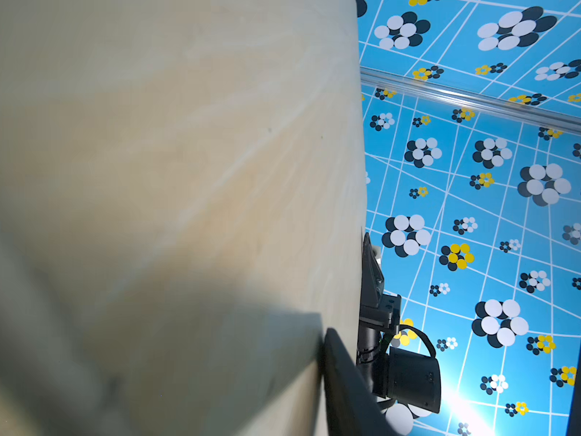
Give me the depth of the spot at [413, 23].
It's about 0.627 meters away.

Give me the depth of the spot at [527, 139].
It's about 0.803 meters away.

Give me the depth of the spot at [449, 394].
It's about 0.746 meters away.

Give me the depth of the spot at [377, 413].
It's about 0.063 meters away.

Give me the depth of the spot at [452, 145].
It's about 0.823 meters away.

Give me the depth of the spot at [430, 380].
It's about 0.313 meters away.

